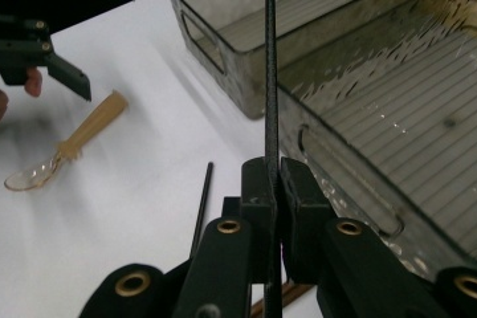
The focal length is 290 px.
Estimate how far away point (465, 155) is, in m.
0.225
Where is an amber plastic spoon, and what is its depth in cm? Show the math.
Pixel: (62, 155)
Endpoints: (15, 190), (125, 100)
Span in the image = √((125 - 15)² + (190 - 100)²) = 142 px
True span ≈ 12.9 cm
Distance = focal length × true span / span in the image = 290 × 12.9 / 142 = 26.3 cm
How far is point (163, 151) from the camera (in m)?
0.267
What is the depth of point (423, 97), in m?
0.260
